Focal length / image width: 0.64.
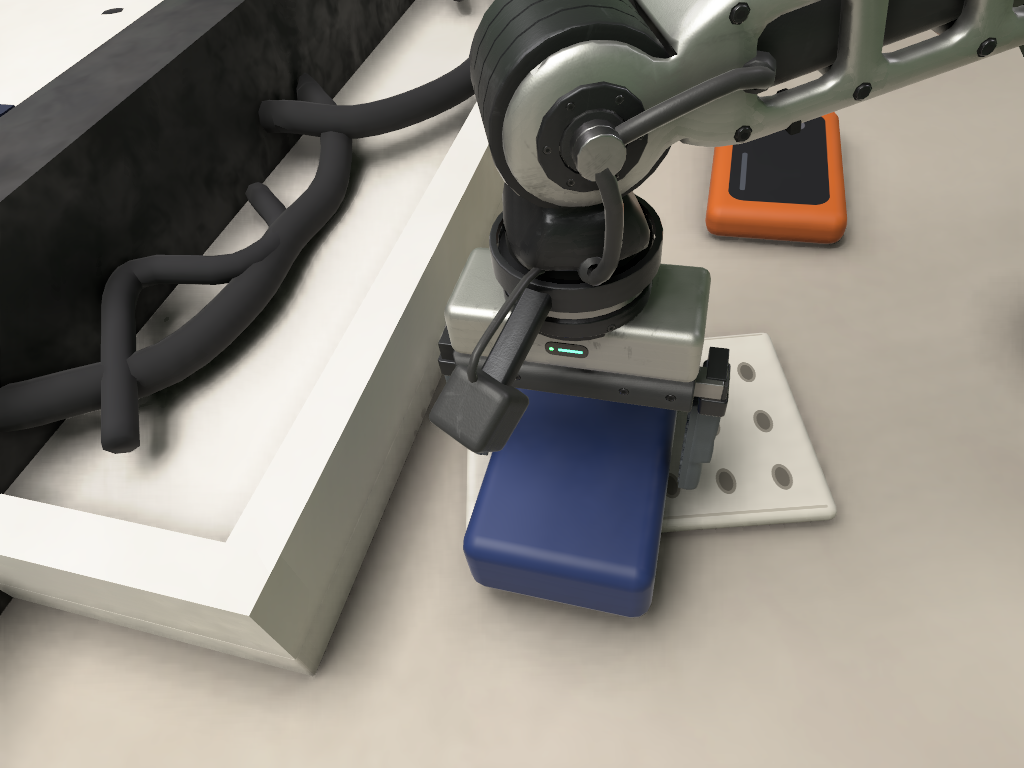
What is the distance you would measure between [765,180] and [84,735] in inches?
23.97

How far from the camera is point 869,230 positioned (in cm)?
55.5

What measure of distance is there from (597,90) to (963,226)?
0.498 meters

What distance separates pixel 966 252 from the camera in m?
0.526

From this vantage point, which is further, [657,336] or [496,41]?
[657,336]

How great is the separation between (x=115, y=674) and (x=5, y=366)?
0.190 meters

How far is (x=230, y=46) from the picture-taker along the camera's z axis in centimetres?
53.4

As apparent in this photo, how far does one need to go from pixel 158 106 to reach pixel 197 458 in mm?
260

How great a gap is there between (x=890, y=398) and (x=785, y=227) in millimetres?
168

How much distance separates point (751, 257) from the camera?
54.8 cm

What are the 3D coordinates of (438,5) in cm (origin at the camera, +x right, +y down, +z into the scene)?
(-9.0, -46.6, 81.9)

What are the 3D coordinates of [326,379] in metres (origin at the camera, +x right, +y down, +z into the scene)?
(-0.107, -0.003, 0.385)

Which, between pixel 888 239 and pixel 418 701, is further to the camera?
pixel 888 239

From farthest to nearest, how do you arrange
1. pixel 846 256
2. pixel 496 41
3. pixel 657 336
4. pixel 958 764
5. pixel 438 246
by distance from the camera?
pixel 846 256 > pixel 438 246 > pixel 958 764 > pixel 657 336 > pixel 496 41

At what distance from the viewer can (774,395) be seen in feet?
1.447

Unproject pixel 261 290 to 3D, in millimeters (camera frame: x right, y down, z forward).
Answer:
(-172, -64, 457)

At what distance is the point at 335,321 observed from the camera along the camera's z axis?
468mm

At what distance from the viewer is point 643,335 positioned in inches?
10.64

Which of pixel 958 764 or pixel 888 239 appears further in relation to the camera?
pixel 888 239

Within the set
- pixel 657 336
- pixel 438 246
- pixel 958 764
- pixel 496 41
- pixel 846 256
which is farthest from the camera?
pixel 846 256

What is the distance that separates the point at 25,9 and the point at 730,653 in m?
1.019

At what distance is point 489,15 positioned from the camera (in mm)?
219

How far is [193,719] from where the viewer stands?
35.7 centimetres
